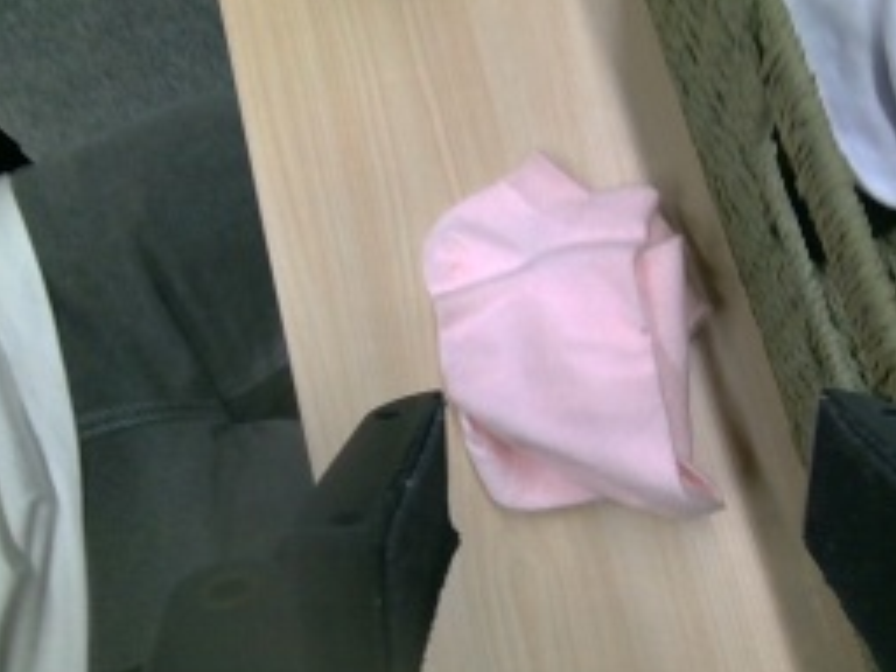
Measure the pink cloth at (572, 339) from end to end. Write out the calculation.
True span ≈ 13.8 cm
Edge pixels: (542, 158), (599, 500)
Apparent span = √((599 − 542)² + (500 − 158)²) = 347 px
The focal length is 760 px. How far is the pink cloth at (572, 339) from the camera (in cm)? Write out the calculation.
Distance from the camera = focal length × true span ÷ apparent span = 760 × 13.8 ÷ 347 = 30.2 cm
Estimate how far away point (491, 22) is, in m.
0.321
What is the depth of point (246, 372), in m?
0.449
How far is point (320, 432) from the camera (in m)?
0.309
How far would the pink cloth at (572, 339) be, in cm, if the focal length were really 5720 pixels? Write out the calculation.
Distance from the camera = focal length × true span ÷ apparent span = 5720 × 13.8 ÷ 347 = 227.5 cm
